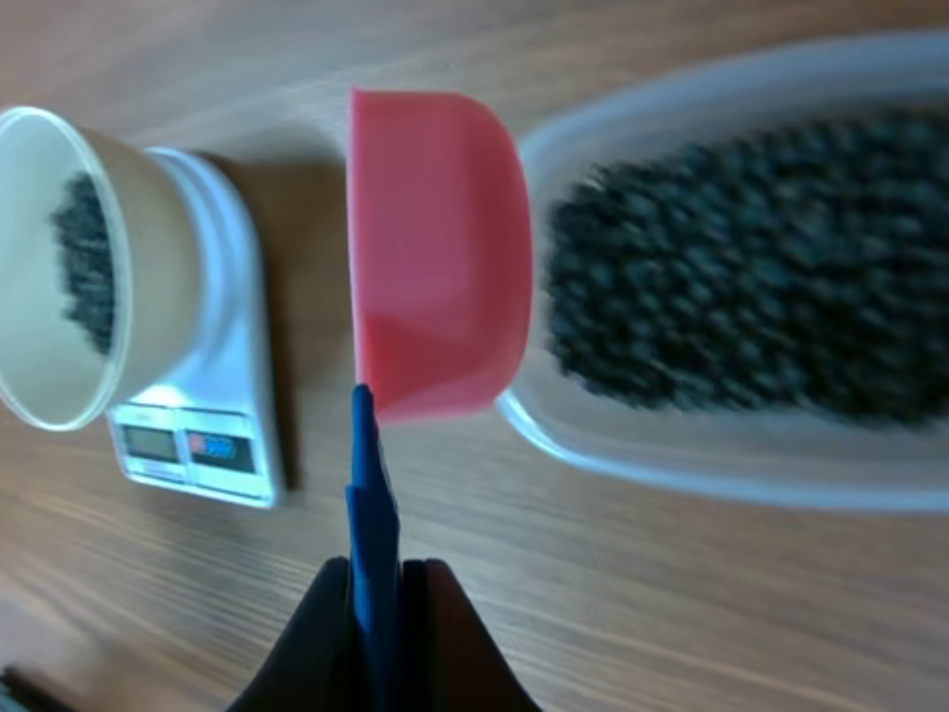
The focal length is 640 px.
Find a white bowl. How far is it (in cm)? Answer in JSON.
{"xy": [56, 382], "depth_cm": 38.5}
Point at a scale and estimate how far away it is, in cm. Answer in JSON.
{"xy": [192, 428], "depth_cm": 40.8}
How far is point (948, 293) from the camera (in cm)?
17.4
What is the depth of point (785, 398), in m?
0.202
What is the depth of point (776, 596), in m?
0.249
